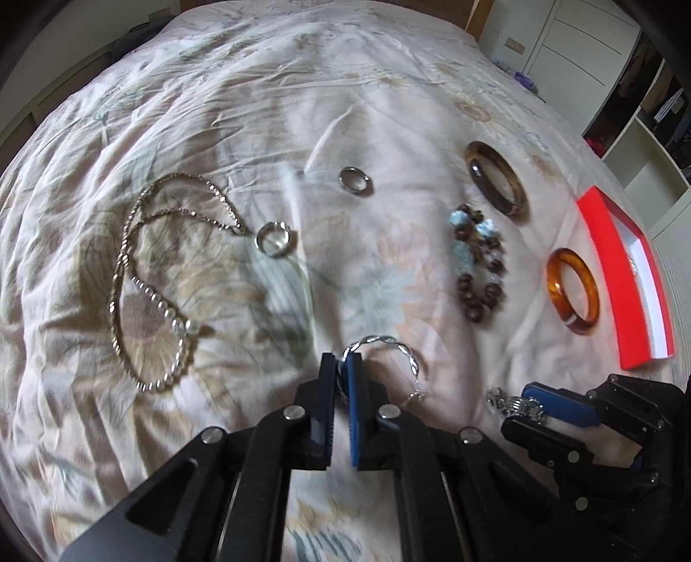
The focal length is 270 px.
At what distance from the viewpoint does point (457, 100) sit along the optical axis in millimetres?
264

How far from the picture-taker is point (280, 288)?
0.416 feet

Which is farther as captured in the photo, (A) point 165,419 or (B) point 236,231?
(B) point 236,231

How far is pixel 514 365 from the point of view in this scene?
136mm

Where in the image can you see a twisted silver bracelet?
[389,341]

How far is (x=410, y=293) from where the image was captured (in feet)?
0.442

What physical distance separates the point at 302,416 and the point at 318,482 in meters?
0.048

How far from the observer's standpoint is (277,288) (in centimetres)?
12.6

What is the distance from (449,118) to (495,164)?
2.55 inches

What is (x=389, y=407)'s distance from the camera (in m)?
0.082

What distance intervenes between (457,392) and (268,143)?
19.6cm

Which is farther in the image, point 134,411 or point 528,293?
point 528,293

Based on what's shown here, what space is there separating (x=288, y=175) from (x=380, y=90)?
6.83 inches

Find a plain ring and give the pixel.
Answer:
(343, 176)

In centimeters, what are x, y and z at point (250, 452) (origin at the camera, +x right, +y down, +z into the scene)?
(-2.5, 4.5, 6.1)

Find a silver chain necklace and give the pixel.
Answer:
(125, 260)

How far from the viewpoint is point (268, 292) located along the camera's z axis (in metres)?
0.125

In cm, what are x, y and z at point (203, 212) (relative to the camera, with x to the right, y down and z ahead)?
(-8.1, -4.6, 13.5)

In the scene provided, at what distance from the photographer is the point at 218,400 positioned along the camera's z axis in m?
0.099

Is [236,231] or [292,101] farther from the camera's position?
[292,101]

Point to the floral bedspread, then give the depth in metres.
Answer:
(303, 108), 0.186 metres
